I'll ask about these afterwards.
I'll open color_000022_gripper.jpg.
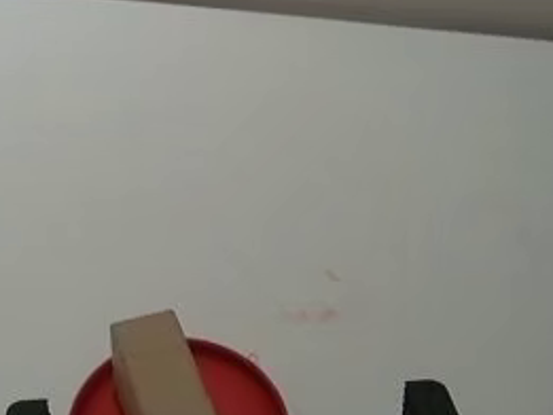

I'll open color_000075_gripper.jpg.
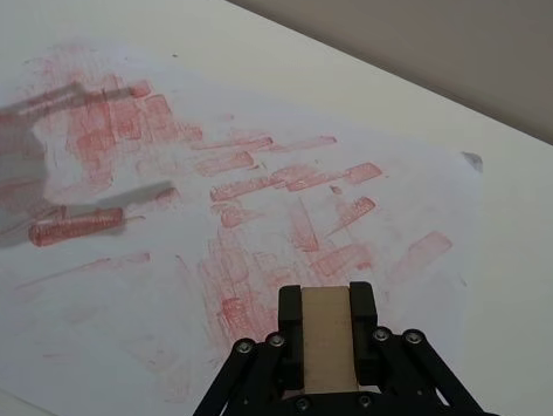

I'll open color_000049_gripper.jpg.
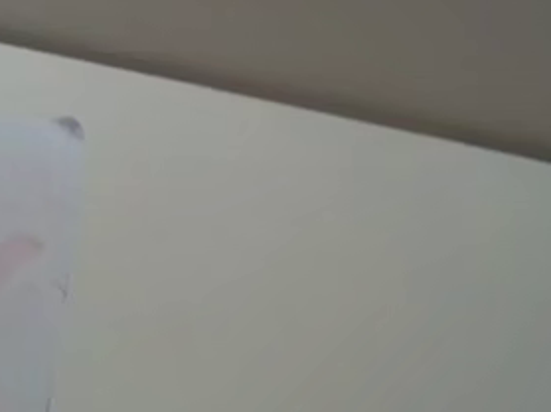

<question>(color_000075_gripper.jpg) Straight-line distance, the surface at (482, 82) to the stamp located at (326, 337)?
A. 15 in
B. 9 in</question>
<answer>B. 9 in</answer>
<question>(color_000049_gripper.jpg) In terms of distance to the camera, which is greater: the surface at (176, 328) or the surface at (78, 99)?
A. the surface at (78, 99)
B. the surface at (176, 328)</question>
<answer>A. the surface at (78, 99)</answer>
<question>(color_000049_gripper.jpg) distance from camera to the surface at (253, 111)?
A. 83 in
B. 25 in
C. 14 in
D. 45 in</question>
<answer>C. 14 in</answer>
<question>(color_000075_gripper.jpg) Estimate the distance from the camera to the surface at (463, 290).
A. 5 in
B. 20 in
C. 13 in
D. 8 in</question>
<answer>D. 8 in</answer>
